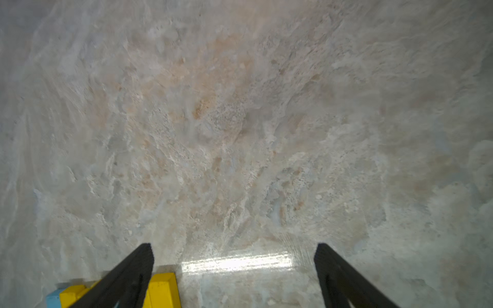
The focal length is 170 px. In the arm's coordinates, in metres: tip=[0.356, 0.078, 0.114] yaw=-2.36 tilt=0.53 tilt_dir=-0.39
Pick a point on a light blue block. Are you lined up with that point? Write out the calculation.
Light blue block: pixel (54, 296)
Where the gripper would land: (256, 206)
Offset right in the picture ≈ -0.280 m
Offset up in the picture ≈ -0.133 m
Picture right, in the arm's axes = (cos(yaw), sin(yaw)) = (cos(-2.36), sin(-2.36)) = (-0.710, -0.704)
Picture up, in the arm's axes = (-sin(yaw), cos(yaw)) = (0.704, -0.710)
Move = offset right * picture right + offset up * picture up = -0.280 * (-0.710, -0.704) + (-0.133) * (0.704, -0.710) = (0.105, 0.292) m
New position = tip + move = (0.356, 0.078) + (0.105, 0.292) = (0.461, 0.370) m
Distance to move = sqrt(0.105^2 + 0.292^2) = 0.310 m
Lined up (within 0.02 m)? 0.310 >= 0.02, so no
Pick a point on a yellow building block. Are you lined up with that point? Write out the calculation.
Yellow building block: pixel (163, 287)
Where the gripper would land: (256, 206)
Offset right in the picture ≈ -0.108 m
Offset up in the picture ≈ -0.093 m
Picture right, in the arm's axes = (cos(yaw), sin(yaw)) = (cos(-2.36), sin(-2.36)) = (-0.710, -0.704)
Picture up, in the arm's axes = (-sin(yaw), cos(yaw)) = (0.704, -0.710)
Move = offset right * picture right + offset up * picture up = -0.108 * (-0.710, -0.704) + (-0.093) * (0.704, -0.710) = (0.011, 0.142) m
New position = tip + move = (0.356, 0.078) + (0.011, 0.142) = (0.367, 0.220) m
Distance to move = sqrt(0.011^2 + 0.142^2) = 0.142 m
Lined up (within 0.02 m)? 0.142 >= 0.02, so no
